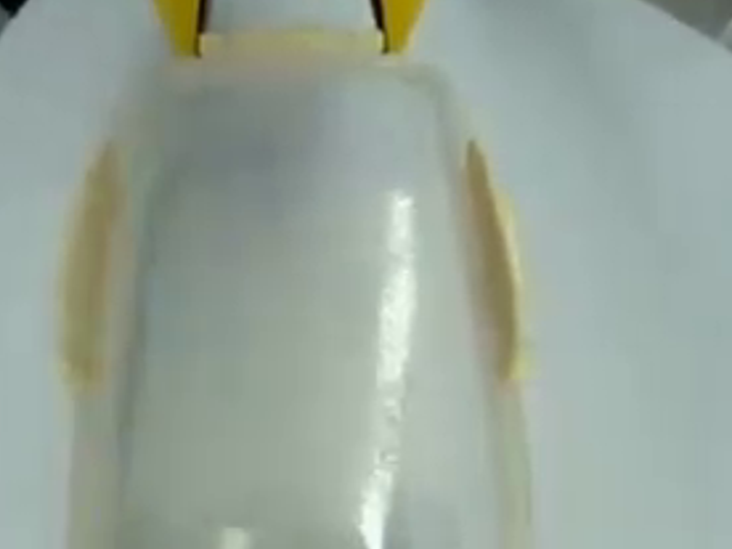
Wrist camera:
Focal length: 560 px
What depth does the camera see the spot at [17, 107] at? 25.8 centimeters
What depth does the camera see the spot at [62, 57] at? 28.3 centimeters
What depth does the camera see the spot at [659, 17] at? 54.4 centimeters
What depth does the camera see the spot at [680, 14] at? 253.2 centimeters
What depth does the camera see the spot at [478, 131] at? 32.6 centimeters
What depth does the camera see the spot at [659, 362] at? 28.0 centimeters
